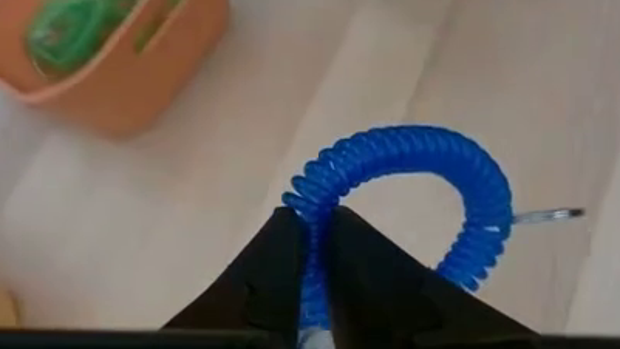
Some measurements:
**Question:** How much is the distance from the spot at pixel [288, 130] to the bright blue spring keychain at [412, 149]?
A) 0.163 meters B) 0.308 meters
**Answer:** A

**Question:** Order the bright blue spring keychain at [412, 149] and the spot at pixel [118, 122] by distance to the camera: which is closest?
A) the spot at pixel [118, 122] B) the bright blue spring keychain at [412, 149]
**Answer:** B

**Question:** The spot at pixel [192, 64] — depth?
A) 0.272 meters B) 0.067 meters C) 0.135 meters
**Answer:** A

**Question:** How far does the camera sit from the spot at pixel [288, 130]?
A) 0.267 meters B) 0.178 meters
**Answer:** A

